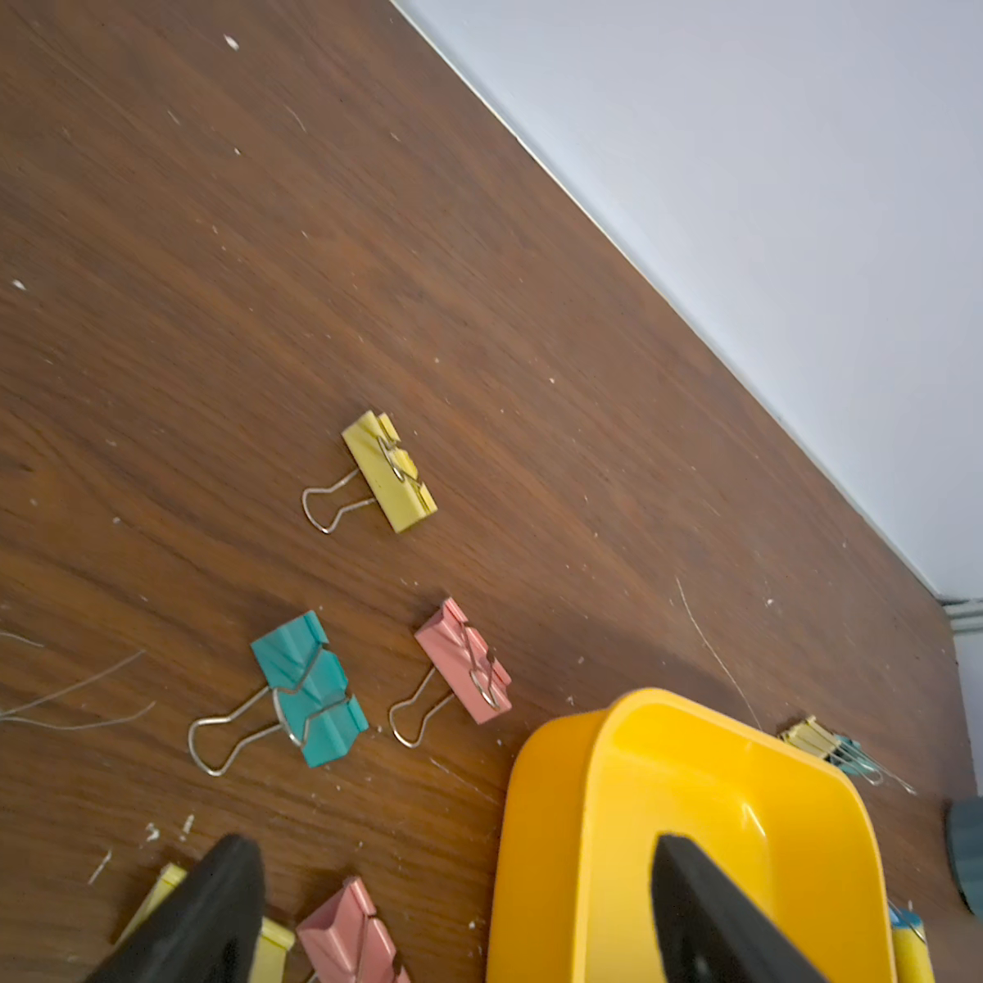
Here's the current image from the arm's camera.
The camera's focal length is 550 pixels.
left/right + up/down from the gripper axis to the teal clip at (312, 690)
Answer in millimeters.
The gripper should go 53 mm left and 59 mm down.
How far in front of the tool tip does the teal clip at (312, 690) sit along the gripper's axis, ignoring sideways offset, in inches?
About 3.9 in, forward only.
